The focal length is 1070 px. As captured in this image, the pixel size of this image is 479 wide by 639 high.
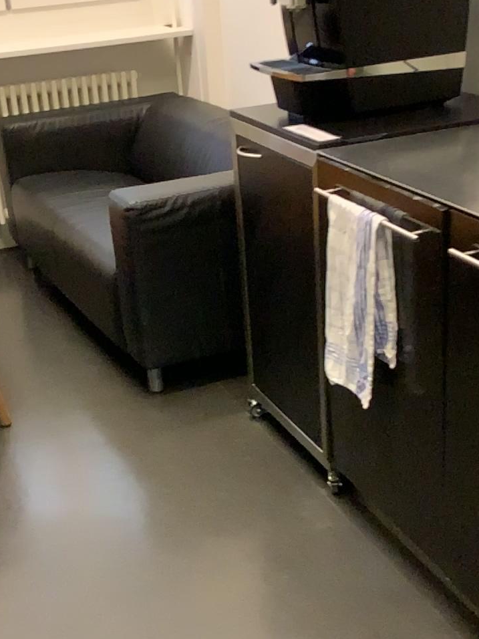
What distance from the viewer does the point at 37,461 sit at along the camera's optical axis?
9.96ft

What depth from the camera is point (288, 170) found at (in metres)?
2.64

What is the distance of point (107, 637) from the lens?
7.37 feet

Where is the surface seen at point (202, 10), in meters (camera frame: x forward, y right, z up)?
(4.79, -0.16, 1.34)

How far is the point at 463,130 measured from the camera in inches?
103

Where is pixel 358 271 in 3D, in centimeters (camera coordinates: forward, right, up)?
(230, 25, 10)

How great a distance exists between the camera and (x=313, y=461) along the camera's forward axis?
2924 millimetres

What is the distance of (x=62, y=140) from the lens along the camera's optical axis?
4.62m

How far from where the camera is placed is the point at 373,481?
248 centimetres

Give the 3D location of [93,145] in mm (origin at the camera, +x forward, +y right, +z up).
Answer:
(4670, -631, 743)

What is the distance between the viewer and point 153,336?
333cm

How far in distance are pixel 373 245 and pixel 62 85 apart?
3130 mm

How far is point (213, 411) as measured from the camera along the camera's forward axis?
130 inches

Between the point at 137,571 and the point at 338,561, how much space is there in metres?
0.47
